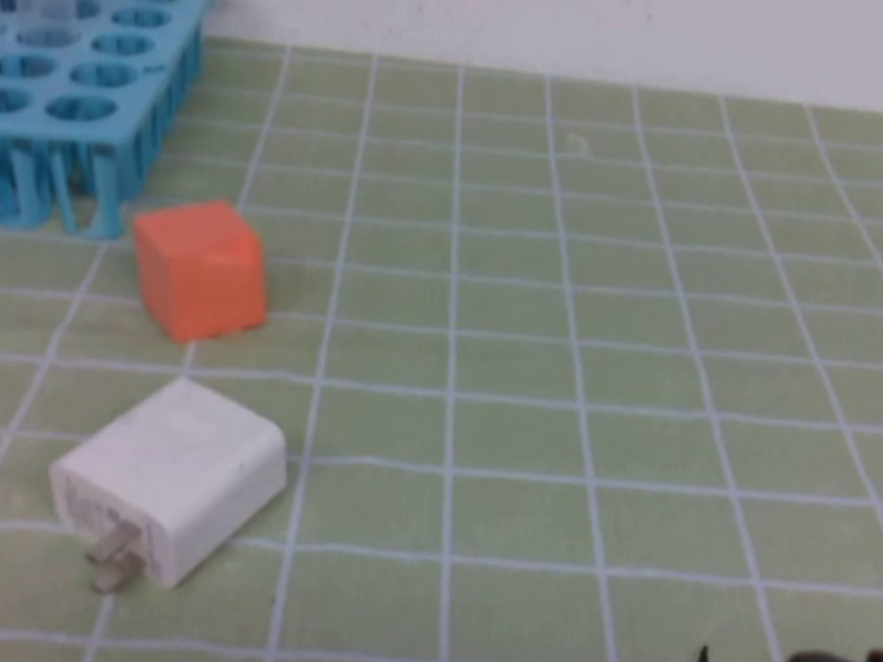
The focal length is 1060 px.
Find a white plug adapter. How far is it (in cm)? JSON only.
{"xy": [169, 480], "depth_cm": 30.6}
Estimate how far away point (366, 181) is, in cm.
50.3
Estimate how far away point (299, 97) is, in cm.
56.0
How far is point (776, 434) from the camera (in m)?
0.39
